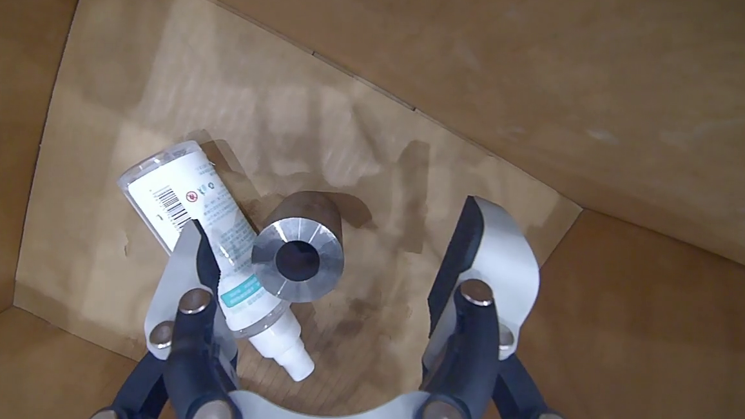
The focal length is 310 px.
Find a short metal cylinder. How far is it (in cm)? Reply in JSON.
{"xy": [297, 260], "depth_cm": 13.3}
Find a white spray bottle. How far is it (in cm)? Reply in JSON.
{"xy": [181, 198], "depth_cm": 13.4}
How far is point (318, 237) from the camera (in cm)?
12.8
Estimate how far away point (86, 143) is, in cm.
16.1
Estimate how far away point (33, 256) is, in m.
0.176
